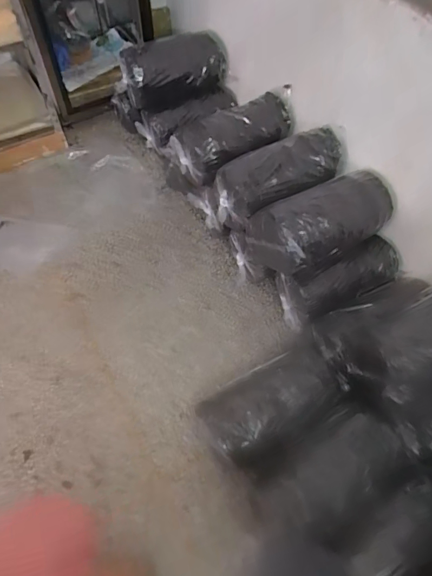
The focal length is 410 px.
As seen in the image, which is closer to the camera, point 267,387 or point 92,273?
point 267,387

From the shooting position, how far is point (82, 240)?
1.518 meters

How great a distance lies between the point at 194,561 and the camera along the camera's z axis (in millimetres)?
1025

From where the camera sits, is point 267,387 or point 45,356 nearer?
point 267,387

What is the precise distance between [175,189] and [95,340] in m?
0.707

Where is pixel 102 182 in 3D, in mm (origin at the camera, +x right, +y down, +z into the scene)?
(-460, -425, 1669)

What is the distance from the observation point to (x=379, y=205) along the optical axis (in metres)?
1.204

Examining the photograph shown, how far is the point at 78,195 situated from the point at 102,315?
546mm

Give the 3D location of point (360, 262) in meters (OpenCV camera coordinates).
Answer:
(0.453, -0.079, 1.292)

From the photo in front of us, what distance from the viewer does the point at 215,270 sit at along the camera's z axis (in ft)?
4.942

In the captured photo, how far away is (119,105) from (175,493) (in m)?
1.468

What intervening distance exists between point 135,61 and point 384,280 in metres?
1.153

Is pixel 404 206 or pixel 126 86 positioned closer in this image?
pixel 404 206

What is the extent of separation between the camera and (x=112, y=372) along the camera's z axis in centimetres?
130.0

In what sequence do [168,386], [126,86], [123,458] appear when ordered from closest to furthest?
[123,458]
[168,386]
[126,86]

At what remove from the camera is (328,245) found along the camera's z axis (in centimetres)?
118.5

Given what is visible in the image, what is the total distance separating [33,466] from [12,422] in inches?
5.79

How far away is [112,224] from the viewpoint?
64.46 inches

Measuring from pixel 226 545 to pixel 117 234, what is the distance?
1.082 meters

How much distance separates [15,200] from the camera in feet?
5.376

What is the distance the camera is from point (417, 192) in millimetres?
1238

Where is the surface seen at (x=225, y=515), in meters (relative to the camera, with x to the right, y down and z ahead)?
(0.024, 0.587, 1.065)

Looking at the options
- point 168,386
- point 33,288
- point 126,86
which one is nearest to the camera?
point 168,386
